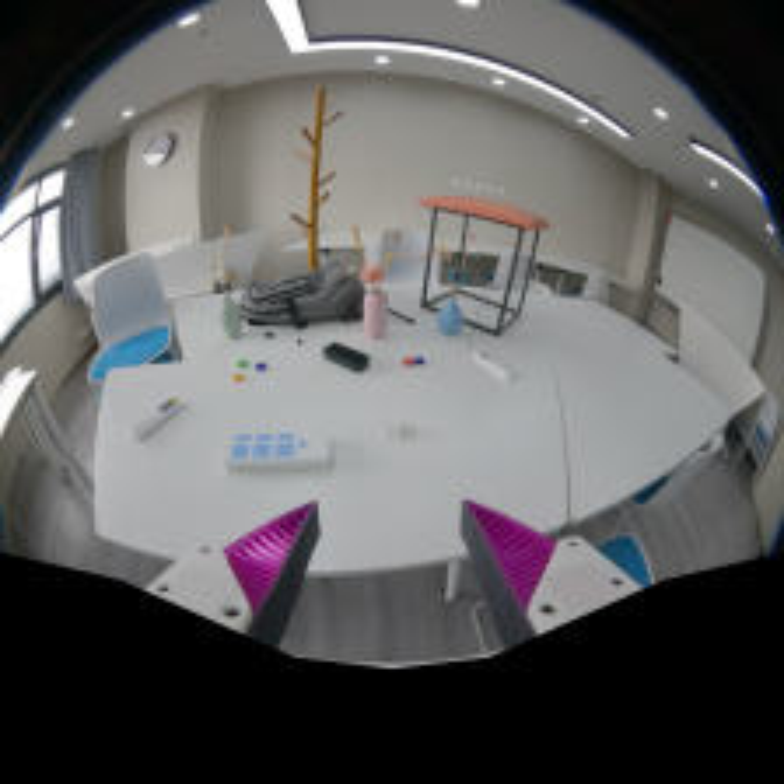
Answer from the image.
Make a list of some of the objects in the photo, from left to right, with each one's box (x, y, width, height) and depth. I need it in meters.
white remote control: [130, 399, 52, 42], 0.597 m
green vase: [220, 298, 22, 42], 0.884 m
white remote control: [224, 430, 108, 42], 0.534 m
gray backpack: [242, 262, 122, 67], 1.009 m
wooden coat rack: [290, 88, 53, 182], 1.136 m
pink bottle: [364, 290, 24, 50], 0.919 m
white chair: [378, 228, 52, 56], 1.874 m
small clear plastic object: [388, 424, 28, 17], 0.653 m
black metal frame stand: [420, 206, 119, 130], 1.262 m
blue vase: [438, 298, 24, 38], 1.010 m
white remote control: [472, 350, 42, 32], 0.894 m
white chair: [490, 248, 42, 42], 2.525 m
white chair: [578, 270, 31, 34], 2.814 m

